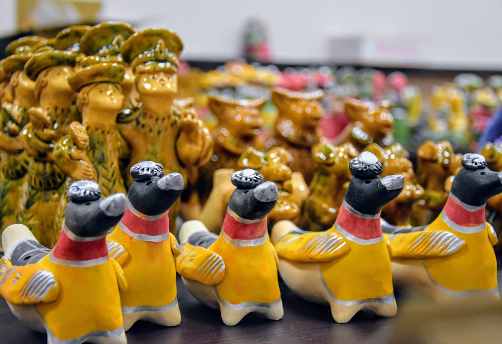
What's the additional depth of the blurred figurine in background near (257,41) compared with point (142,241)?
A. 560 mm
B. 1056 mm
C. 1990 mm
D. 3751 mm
B. 1056 mm
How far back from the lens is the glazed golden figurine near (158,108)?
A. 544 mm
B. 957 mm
A. 544 mm
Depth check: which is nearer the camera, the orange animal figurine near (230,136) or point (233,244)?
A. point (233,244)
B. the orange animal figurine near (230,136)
A. point (233,244)
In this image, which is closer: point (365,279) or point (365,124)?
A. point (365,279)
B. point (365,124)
A. point (365,279)
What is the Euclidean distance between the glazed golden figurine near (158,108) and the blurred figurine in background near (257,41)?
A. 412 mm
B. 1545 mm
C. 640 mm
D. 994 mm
D. 994 mm
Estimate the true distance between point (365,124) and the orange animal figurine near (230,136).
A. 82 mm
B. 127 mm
B. 127 mm
